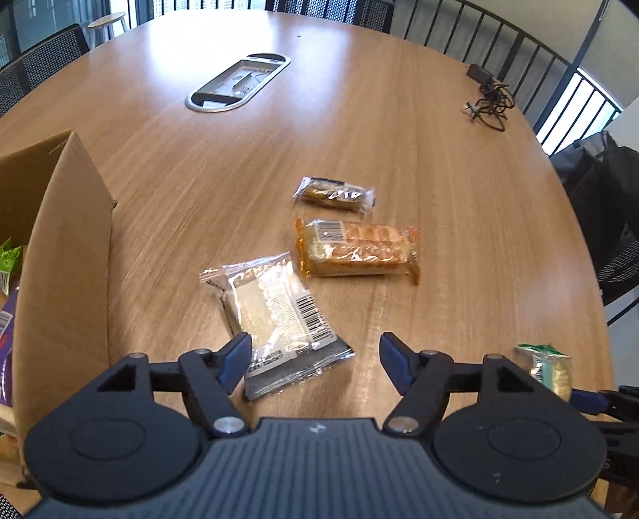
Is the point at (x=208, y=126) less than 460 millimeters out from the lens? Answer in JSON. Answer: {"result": true}
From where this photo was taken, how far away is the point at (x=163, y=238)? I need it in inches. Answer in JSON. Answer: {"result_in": 9}
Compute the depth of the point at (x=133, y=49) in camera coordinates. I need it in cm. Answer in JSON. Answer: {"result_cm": 46}
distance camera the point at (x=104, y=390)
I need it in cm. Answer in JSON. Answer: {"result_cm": 7}
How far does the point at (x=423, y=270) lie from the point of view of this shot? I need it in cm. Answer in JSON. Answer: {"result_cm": 24}
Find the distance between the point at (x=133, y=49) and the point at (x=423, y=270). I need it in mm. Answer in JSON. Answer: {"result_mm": 765}
